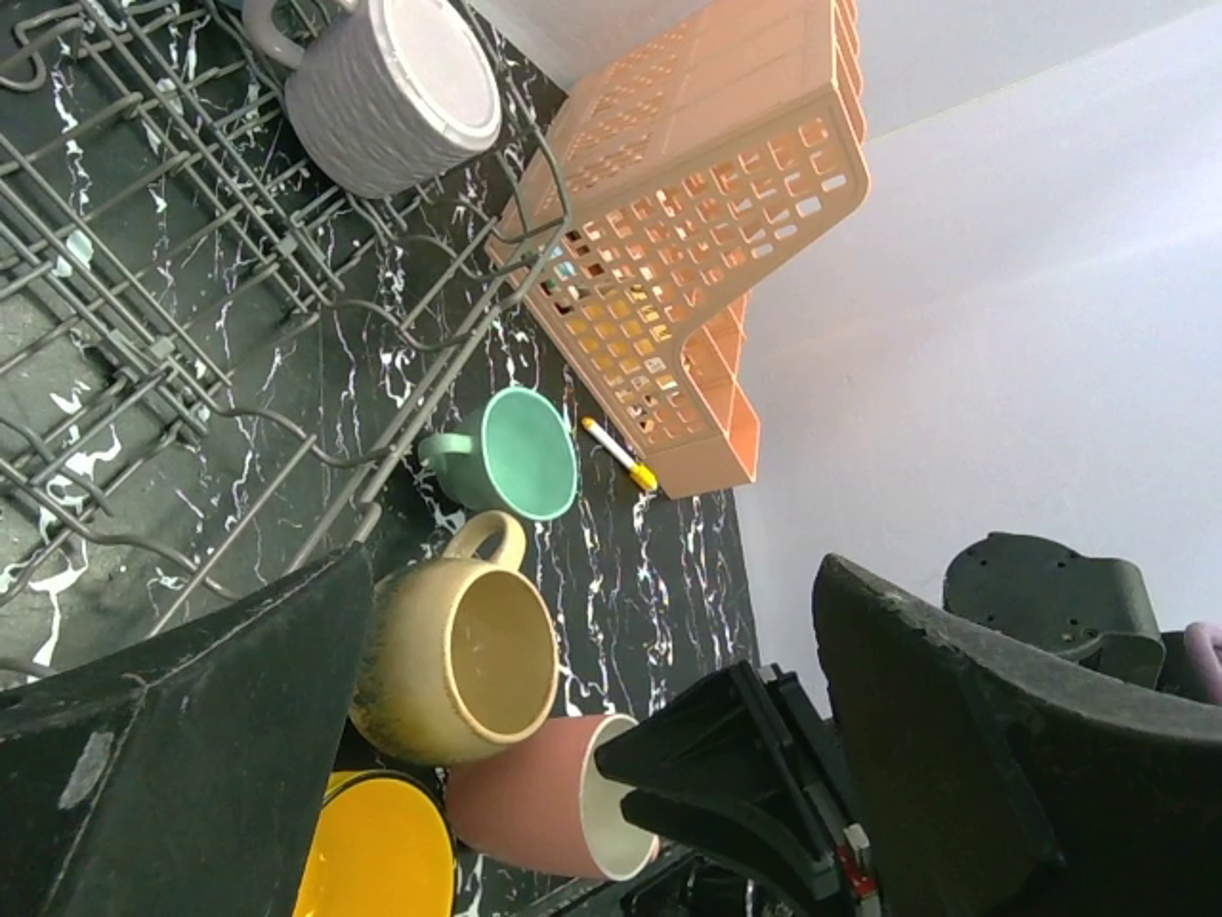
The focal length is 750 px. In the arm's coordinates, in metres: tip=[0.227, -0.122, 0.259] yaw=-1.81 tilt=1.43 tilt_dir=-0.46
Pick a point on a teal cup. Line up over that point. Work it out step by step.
Teal cup: pixel (506, 459)
Going straight down, the gripper lands at: (15, 664)
Offset right in the picture: about 0.239 m
Offset up in the picture: about 0.173 m
Picture right, in the arm's axes = (cos(yaw), sin(yaw)) = (cos(-1.81), sin(-1.81)) = (-0.237, -0.972)
Picture up, in the arm's axes = (-sin(yaw), cos(yaw)) = (0.972, -0.237)
Move = offset right * picture right + offset up * picture up = 0.239 * (-0.237, -0.972) + 0.173 * (0.972, -0.237) = (0.112, -0.273) m
Target = tip + move = (0.227, -0.122) + (0.112, -0.273) = (0.339, -0.395) m
Length of the move = sqrt(0.112^2 + (-0.273)^2) = 0.295 m
Already lined up (within 0.02 m)? 0.295 >= 0.02, so no
